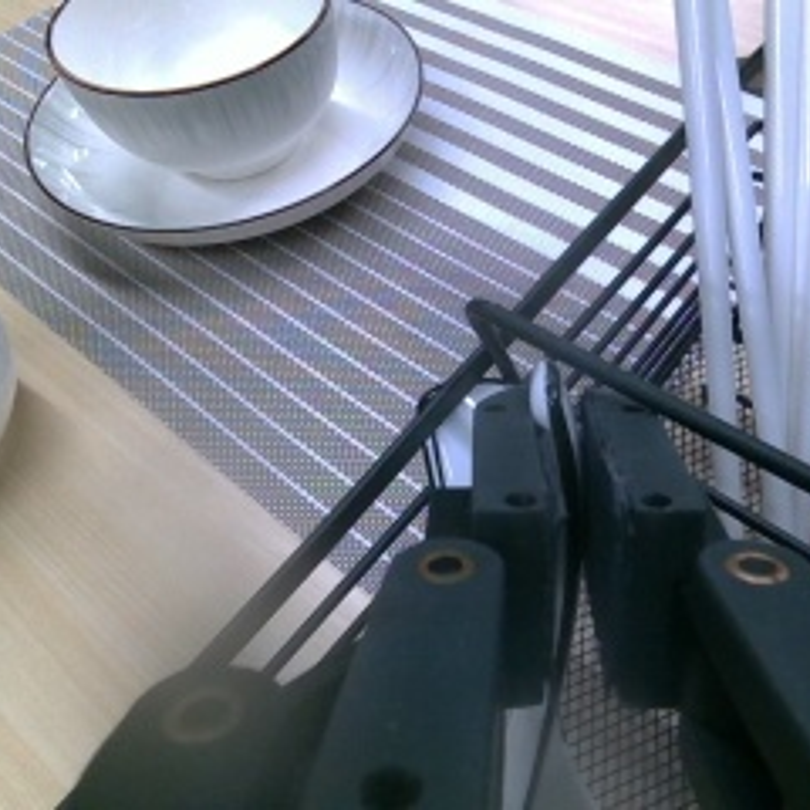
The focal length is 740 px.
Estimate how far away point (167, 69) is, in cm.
32.2
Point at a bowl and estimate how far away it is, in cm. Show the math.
Location: (231, 116)
Edge pixels: (72, 89), (329, 89)
Span in the image = 329 - 72 = 257 px
Physical span ≈ 9.5 cm
Distance from the camera = focal length * physical span / span in the image = 740 * 9.5 / 257 = 27.4 cm
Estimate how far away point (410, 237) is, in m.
0.322
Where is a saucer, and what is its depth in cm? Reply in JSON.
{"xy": [170, 207], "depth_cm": 33.1}
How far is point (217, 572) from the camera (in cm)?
24.0
